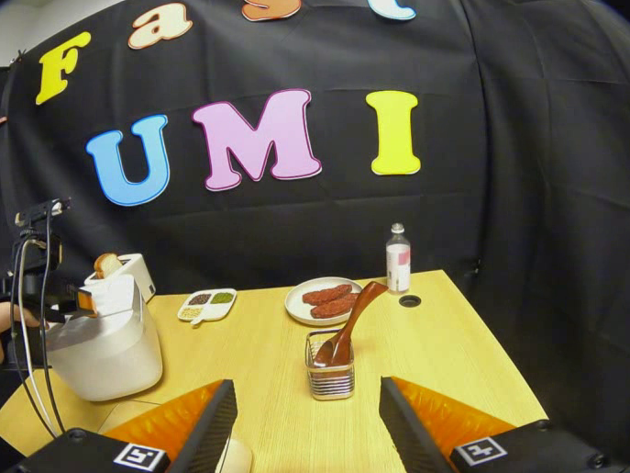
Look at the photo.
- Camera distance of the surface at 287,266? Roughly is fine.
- 95 cm.
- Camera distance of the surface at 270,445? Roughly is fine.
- 33 cm.
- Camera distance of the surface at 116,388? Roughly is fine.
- 38 cm.
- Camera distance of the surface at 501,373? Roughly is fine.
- 39 cm.
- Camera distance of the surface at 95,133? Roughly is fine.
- 73 cm.
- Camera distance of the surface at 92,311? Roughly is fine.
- 38 cm.
